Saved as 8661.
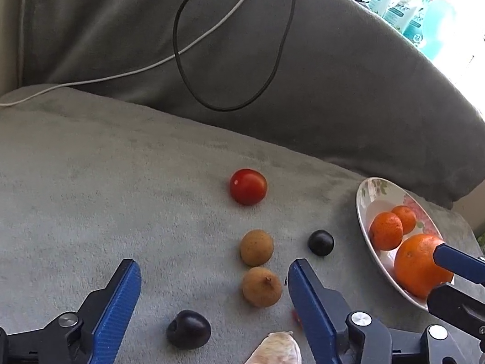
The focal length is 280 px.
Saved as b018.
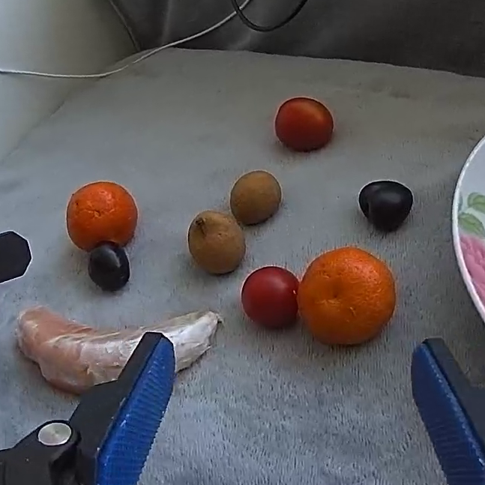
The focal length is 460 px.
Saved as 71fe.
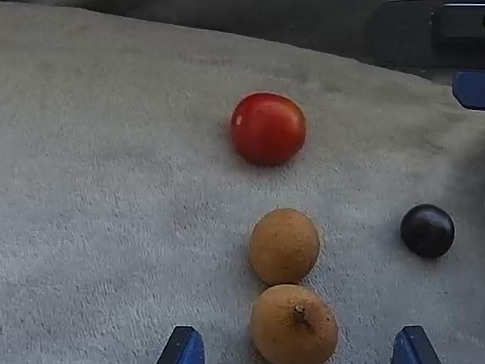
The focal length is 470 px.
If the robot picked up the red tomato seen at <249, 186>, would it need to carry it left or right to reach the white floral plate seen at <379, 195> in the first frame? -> right
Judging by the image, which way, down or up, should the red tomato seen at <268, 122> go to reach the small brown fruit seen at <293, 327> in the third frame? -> down
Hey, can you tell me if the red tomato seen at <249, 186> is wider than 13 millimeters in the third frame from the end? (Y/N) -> Y.
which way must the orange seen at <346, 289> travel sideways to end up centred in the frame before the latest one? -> left
